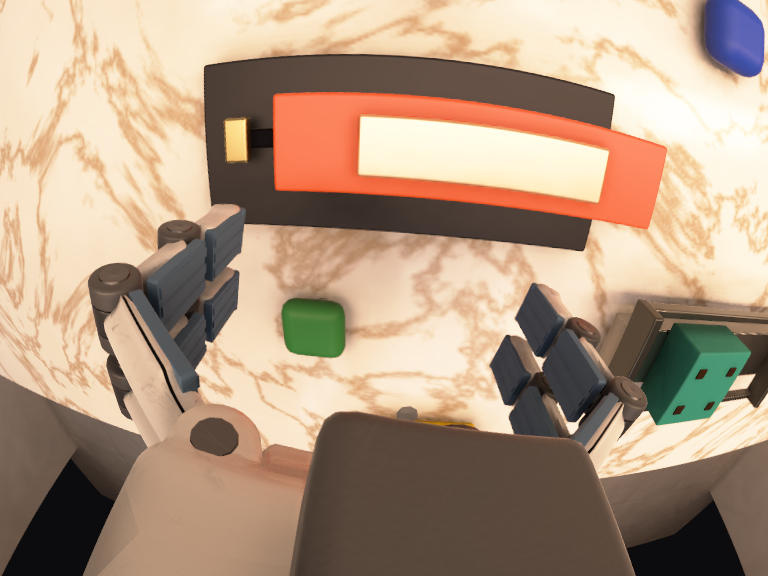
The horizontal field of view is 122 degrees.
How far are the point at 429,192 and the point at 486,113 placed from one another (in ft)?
0.16

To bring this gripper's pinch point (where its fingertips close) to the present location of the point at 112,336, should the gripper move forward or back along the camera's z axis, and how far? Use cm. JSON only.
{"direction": "back", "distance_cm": 8.4}

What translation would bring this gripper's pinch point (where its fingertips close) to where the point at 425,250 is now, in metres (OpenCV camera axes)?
(0.030, -0.029, 0.101)

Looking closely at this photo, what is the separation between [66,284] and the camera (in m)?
0.29

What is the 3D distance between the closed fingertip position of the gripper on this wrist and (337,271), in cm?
12.0

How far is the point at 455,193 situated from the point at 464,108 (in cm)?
4.2

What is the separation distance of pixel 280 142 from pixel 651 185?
199mm

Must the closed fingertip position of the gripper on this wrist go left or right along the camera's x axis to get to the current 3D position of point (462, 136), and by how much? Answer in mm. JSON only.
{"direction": "right", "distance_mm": 37}

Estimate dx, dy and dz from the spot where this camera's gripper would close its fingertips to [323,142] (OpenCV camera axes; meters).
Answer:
(-0.028, -0.072, 0.012)

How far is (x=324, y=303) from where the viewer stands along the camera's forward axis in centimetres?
26.3

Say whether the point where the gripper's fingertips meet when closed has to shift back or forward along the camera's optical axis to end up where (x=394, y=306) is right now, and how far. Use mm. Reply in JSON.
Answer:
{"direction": "forward", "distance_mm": 125}

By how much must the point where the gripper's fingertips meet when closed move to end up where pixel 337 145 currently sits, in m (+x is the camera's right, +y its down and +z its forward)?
(-0.021, -0.071, 0.013)

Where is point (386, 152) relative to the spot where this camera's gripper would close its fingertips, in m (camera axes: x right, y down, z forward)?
(0.002, -0.064, 0.006)

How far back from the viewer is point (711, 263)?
0.23 metres

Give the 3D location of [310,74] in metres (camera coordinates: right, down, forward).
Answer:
(-0.043, -0.124, 0.182)

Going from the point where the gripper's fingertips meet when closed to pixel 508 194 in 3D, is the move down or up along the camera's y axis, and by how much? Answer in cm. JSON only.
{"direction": "up", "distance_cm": 4.9}

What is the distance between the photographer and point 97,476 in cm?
268.5

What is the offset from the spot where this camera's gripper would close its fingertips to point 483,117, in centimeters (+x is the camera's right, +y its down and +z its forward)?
(4.8, -8.2, 0.1)

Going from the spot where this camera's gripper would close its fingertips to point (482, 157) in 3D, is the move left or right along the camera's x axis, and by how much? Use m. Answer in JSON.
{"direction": "right", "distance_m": 0.046}

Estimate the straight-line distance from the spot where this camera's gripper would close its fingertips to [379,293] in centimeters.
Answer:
12.1
